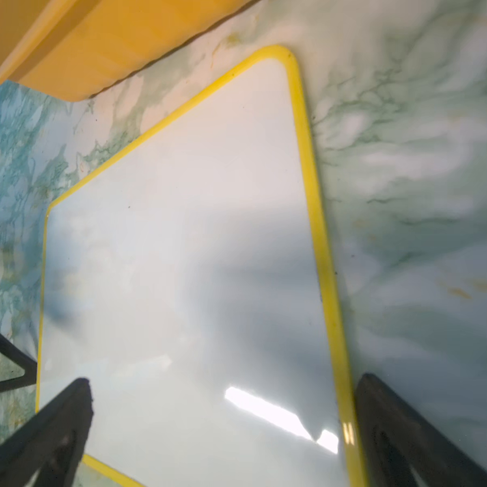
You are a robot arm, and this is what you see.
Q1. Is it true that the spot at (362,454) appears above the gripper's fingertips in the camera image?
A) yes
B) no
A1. B

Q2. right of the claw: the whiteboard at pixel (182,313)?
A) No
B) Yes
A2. A

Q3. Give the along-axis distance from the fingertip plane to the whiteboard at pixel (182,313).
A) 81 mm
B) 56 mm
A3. B

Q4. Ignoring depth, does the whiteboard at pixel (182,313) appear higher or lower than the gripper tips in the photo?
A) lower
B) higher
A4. B

